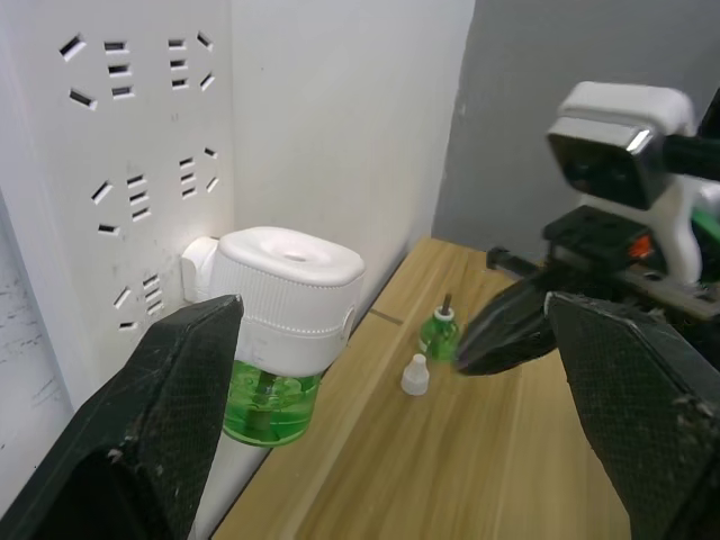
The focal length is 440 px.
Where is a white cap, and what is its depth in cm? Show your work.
Position in the image: (416, 376)
Endpoints: (412, 395), (420, 354)
Size in pixels = sqrt((420 - 412)^2 + (395 - 354)^2) = 42 px
Physical size: about 4.4 cm
Depth = focal length * physical size / size in pixels = 440 * 4.4 / 42 = 46.1 cm
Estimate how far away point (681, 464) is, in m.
0.060
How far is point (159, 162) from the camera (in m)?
0.162
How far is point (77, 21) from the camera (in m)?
0.121
